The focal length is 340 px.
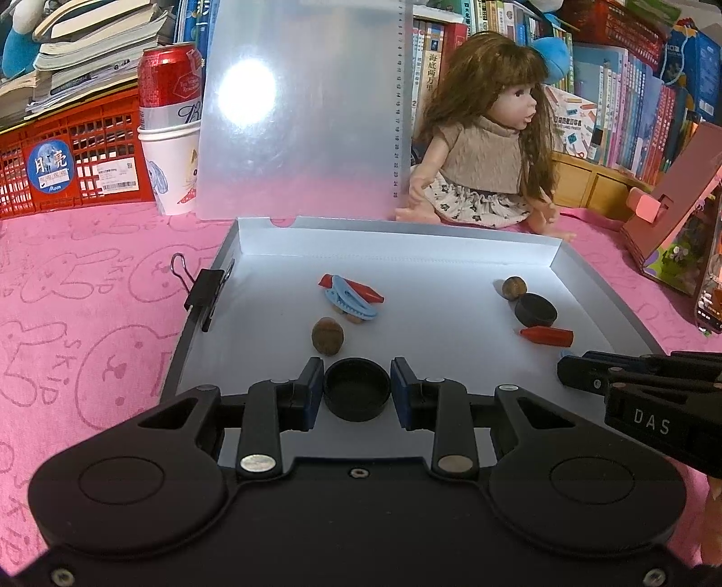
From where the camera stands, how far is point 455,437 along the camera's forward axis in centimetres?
6.8

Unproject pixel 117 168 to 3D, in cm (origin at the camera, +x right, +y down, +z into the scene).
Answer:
(-30.1, -14.4, 32.3)

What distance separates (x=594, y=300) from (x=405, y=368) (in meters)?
0.22

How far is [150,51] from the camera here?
21.2 centimetres

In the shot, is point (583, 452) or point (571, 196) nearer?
point (583, 452)

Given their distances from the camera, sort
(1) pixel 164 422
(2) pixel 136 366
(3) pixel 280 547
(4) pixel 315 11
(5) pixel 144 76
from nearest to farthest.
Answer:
(3) pixel 280 547
(1) pixel 164 422
(2) pixel 136 366
(5) pixel 144 76
(4) pixel 315 11

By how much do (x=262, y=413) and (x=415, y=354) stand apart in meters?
0.13

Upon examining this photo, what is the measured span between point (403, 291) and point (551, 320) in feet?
0.38

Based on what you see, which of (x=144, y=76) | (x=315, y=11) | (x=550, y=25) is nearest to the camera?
(x=144, y=76)

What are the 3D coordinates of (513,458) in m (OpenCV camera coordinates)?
(0.032, 0.035, 0.057)

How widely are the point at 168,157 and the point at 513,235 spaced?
1.122ft

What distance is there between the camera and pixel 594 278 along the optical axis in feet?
0.80

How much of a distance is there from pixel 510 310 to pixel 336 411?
0.16 metres

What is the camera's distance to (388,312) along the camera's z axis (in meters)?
0.22

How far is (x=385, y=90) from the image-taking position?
326 millimetres

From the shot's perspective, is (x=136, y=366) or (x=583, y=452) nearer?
(x=583, y=452)

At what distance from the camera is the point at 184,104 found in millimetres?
259

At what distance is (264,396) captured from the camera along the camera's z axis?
0.286 feet

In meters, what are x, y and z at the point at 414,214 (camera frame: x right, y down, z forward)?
(0.055, -0.070, 0.330)

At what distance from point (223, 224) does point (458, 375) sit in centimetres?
25.2

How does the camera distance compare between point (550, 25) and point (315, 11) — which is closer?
point (315, 11)

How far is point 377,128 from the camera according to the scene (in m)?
0.33

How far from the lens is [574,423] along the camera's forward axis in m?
0.07
